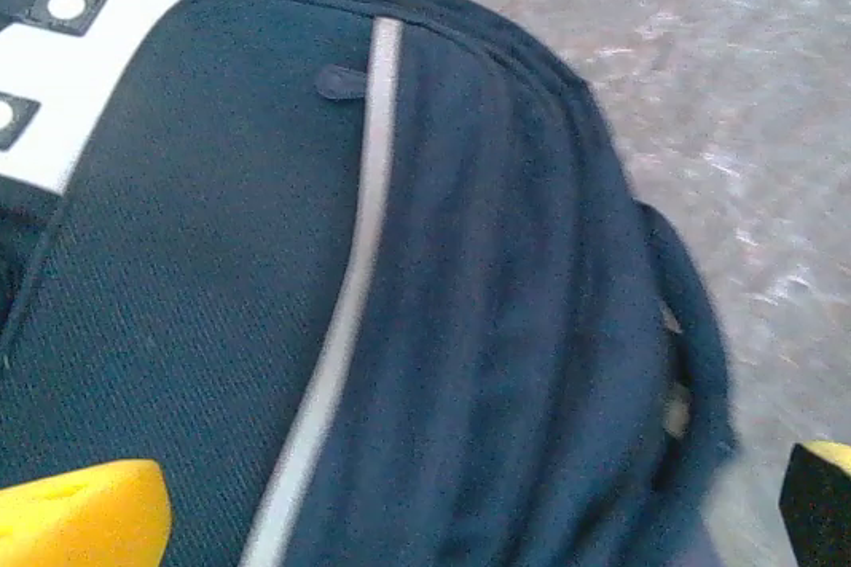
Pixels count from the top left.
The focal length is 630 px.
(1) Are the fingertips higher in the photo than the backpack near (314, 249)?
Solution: No.
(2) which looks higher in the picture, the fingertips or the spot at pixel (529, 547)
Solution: In the picture, the fingertips appear higher than the spot at pixel (529, 547).
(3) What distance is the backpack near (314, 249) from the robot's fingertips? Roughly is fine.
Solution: The backpack near (314, 249) is 14 cm away.
